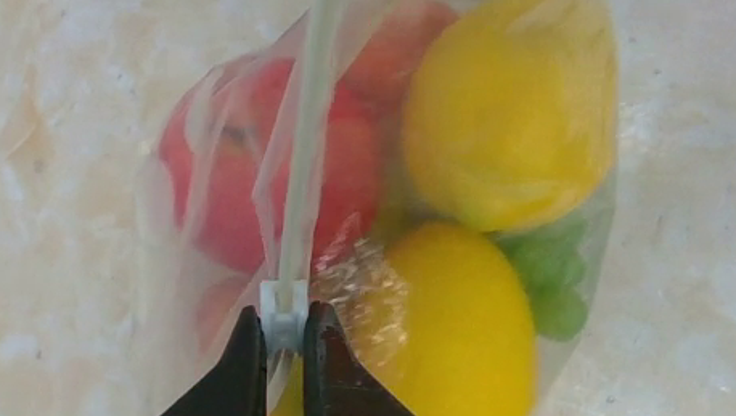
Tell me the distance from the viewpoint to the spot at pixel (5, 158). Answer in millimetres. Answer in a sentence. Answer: From the lens, the spot at pixel (5, 158) is about 364 millimetres away.
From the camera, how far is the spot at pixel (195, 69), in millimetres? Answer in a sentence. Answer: The depth of the spot at pixel (195, 69) is 354 millimetres.
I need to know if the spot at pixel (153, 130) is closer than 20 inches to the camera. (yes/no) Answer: yes
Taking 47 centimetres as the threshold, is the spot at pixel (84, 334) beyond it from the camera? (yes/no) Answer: no
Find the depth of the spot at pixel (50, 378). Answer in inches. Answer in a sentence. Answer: The distance between the lens and the spot at pixel (50, 378) is 13 inches.
